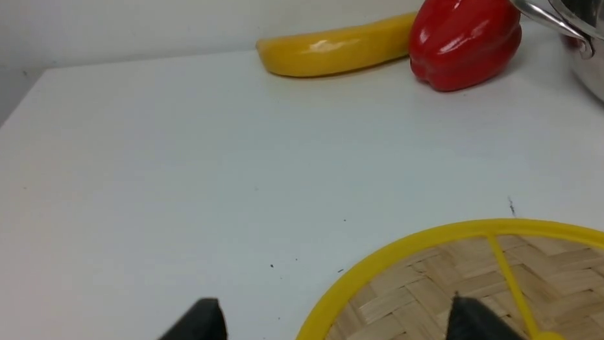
Operator: What is the depth value of the spot at (124, 275)?
[a] 33 cm
[b] 49 cm
[c] 22 cm
Robot: [a] 33 cm
Operator: What is the depth value of the spot at (391, 172)?
[a] 26 cm
[b] 37 cm
[c] 53 cm
Robot: [b] 37 cm
Operator: What is the depth value of the spot at (298, 140)?
[a] 42 cm
[b] 65 cm
Robot: [a] 42 cm
Operator: What is the depth value of the spot at (590, 217)?
[a] 48 cm
[b] 32 cm
Robot: [b] 32 cm
Operator: What is the depth value of the spot at (426, 69)?
[a] 12 cm
[b] 23 cm
[c] 6 cm
[d] 43 cm
Robot: [d] 43 cm
Operator: What is the depth value of the spot at (50, 325)?
[a] 30 cm
[b] 52 cm
Robot: [a] 30 cm
Operator: Please report the distance between the lens and the spot at (405, 294).
[a] 18 cm
[b] 28 cm
Robot: [b] 28 cm
